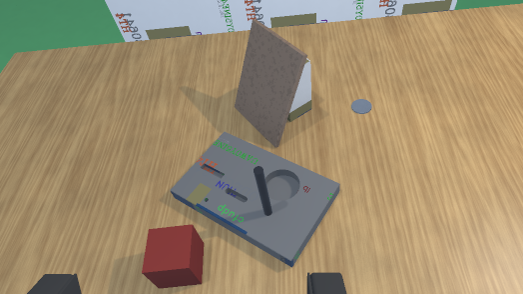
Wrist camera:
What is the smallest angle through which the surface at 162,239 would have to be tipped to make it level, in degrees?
approximately 0 degrees
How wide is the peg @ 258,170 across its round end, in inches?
approximately 0.3 inches
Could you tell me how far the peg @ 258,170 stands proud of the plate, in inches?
approximately 2.4 inches
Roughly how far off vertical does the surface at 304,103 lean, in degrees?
approximately 0 degrees
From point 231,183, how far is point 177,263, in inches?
approximately 3.6 inches
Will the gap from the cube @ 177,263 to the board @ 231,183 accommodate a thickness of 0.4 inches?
yes
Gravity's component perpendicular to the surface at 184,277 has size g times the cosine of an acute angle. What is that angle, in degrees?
approximately 90 degrees
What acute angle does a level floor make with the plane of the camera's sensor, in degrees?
approximately 40 degrees
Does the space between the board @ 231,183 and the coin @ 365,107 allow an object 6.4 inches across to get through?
no
